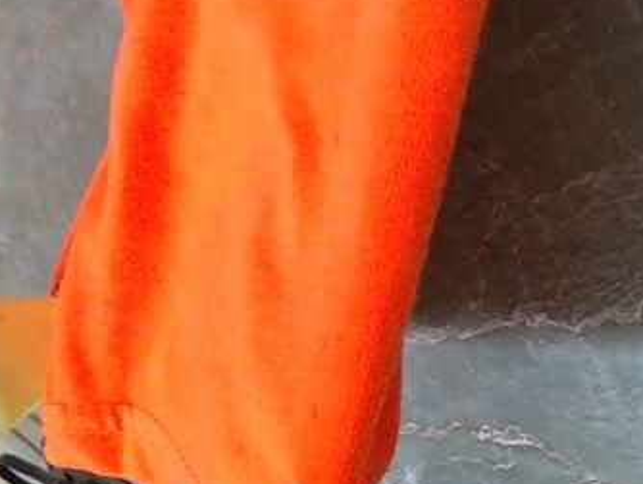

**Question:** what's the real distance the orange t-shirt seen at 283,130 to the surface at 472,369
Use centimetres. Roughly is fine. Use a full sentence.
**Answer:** The Euclidean distance from the orange t-shirt seen at 283,130 to the surface at 472,369 measures 6cm.

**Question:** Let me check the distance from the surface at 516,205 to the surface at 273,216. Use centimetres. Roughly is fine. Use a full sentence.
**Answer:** From the surface at 516,205 to the surface at 273,216 it is 5cm.

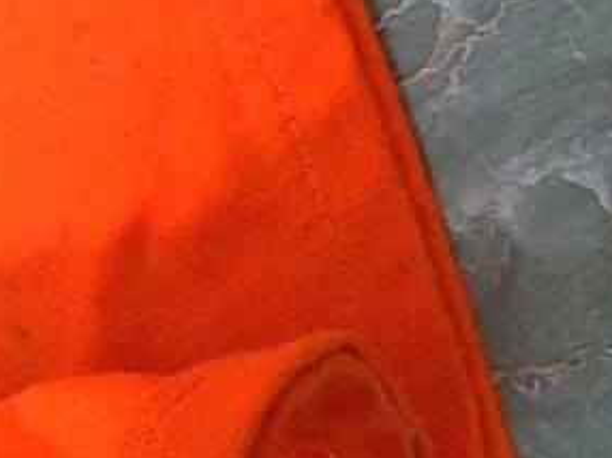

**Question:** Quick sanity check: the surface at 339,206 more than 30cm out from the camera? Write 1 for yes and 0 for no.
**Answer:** 0

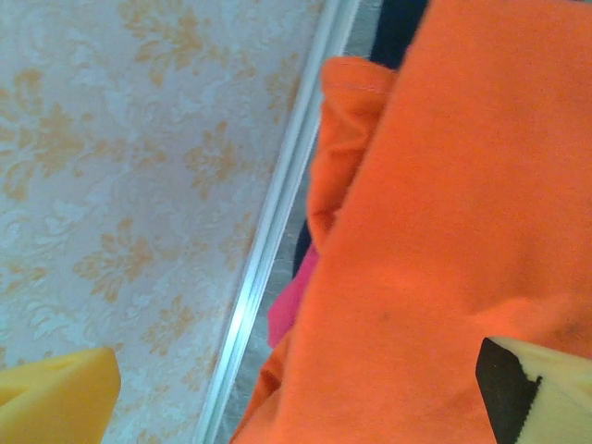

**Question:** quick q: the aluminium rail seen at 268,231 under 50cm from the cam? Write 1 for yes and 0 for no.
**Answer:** 1

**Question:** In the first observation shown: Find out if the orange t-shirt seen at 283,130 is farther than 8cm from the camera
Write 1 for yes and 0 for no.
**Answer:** 1

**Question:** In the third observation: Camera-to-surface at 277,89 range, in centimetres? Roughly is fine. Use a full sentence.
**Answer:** The scene depth at the surface at 277,89 is 30cm.

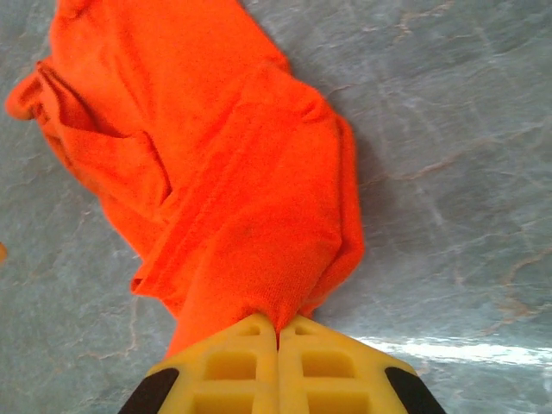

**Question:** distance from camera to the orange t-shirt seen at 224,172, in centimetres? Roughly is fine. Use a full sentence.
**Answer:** Measured from the camera, the orange t-shirt seen at 224,172 is 18cm away.

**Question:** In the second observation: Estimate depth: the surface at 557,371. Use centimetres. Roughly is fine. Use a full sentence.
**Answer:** The range from the camera to the surface at 557,371 is 13cm.

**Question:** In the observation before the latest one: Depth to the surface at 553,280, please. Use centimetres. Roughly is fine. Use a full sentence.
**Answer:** The depth of the surface at 553,280 is 12cm.

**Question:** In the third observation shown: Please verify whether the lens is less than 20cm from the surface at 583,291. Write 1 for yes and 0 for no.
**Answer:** 1

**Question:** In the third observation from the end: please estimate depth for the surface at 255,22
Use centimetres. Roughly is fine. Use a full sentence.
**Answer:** The z-distance from the camera to the surface at 255,22 is 13cm.

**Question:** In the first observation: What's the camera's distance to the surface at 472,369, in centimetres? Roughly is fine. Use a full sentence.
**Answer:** From the look of it, the surface at 472,369 is 16cm from the camera.

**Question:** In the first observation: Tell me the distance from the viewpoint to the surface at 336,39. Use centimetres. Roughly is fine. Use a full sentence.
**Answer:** The image puts the surface at 336,39 at a depth of 14cm.

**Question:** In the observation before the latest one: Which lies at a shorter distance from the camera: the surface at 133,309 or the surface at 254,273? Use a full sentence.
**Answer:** When the surface at 133,309 and the surface at 254,273 are compared by distance to the camera, the closer is the surface at 133,309.

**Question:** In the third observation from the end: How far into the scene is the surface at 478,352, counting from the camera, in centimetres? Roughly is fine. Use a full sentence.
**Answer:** In camera coordinates, the surface at 478,352 has a depth of 13cm.

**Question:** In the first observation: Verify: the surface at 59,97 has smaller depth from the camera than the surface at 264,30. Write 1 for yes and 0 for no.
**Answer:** 0

